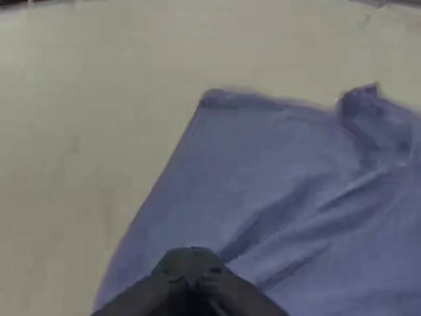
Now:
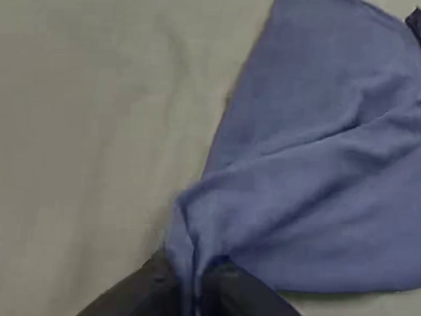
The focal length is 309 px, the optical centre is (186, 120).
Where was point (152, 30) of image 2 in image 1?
[78, 188]
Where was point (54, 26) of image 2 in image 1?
[6, 190]
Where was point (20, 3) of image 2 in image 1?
out of view
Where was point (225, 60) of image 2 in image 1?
[135, 210]
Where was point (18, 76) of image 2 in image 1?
out of view
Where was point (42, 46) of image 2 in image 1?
out of view
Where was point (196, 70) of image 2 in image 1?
[109, 224]
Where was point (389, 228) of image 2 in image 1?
out of view
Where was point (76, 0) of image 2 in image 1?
[23, 162]
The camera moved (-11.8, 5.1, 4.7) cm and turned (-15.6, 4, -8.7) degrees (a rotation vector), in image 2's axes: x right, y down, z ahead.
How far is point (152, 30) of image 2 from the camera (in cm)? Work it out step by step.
Match in image 1: (78, 188)
Lens distortion: too large to triangulate
Estimated depth ≈ 28.4 cm
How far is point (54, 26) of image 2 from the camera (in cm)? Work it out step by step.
Match in image 1: (6, 190)
Lens distortion: too large to triangulate
Estimated depth ≈ 27.3 cm
